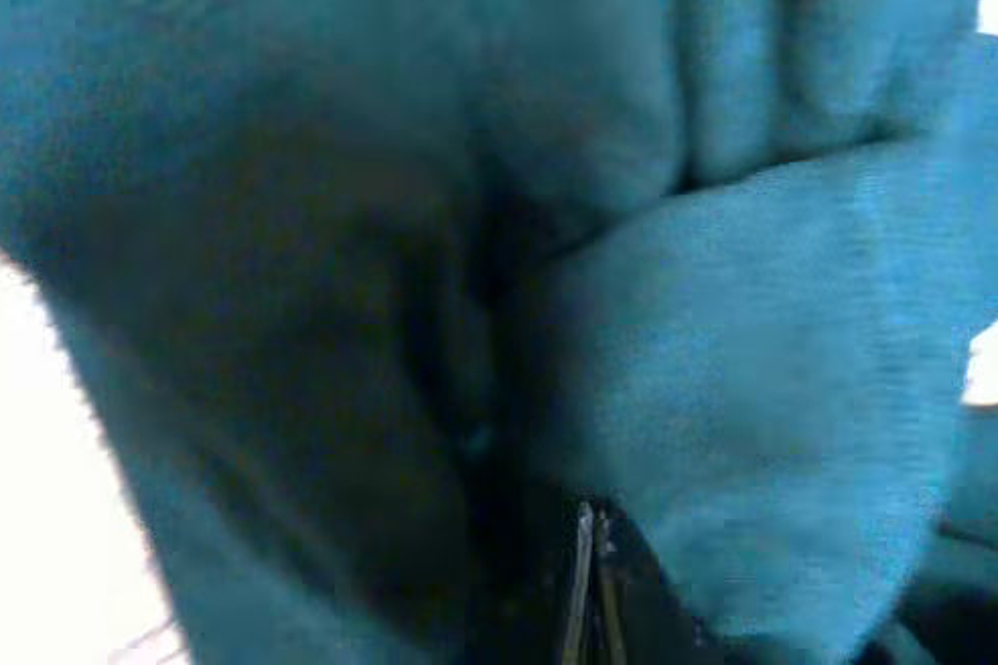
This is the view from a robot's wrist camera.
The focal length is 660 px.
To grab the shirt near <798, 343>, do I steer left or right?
right
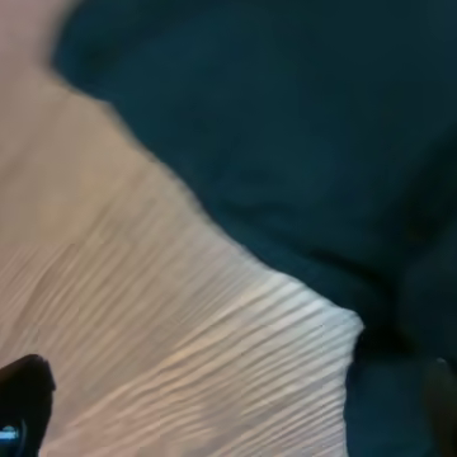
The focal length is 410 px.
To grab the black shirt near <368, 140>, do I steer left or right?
right
